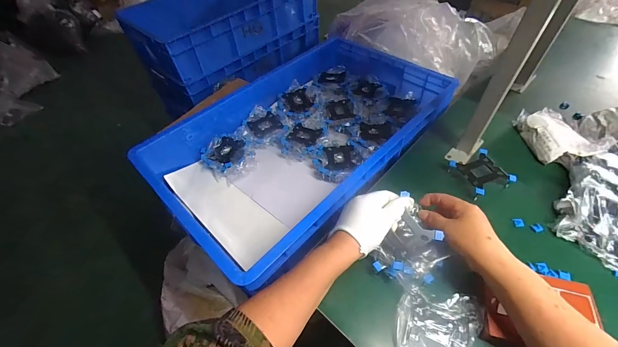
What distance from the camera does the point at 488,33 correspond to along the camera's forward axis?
0.745m

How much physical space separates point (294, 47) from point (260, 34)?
0.639 feet

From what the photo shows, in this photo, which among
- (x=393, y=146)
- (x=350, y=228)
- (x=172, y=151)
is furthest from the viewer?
(x=172, y=151)

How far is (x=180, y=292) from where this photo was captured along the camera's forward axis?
2.601 ft

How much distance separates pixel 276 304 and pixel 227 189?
12.96 inches

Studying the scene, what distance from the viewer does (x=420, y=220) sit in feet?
1.548

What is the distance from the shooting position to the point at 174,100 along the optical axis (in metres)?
1.194

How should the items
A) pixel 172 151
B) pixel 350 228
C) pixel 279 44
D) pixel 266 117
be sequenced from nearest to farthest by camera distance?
pixel 350 228, pixel 172 151, pixel 266 117, pixel 279 44

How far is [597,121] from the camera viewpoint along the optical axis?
618 mm

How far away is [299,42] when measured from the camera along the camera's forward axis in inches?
48.16

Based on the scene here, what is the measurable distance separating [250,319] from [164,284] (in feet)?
2.144

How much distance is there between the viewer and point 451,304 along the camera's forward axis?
0.408 meters

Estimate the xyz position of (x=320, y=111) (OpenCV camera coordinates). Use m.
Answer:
(0.031, -0.163, 0.744)

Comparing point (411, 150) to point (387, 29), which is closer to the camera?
point (411, 150)

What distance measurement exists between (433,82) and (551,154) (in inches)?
11.50

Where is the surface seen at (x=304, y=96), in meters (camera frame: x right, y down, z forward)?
(-0.012, -0.210, 0.772)

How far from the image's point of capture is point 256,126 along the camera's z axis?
0.727 m

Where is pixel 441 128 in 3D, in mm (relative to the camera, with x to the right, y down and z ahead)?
(301, -102, 648)

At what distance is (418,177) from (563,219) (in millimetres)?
239

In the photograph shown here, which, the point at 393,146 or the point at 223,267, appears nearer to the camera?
the point at 223,267

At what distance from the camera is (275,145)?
70.2 cm

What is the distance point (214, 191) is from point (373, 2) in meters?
0.817

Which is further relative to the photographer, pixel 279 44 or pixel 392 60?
pixel 279 44
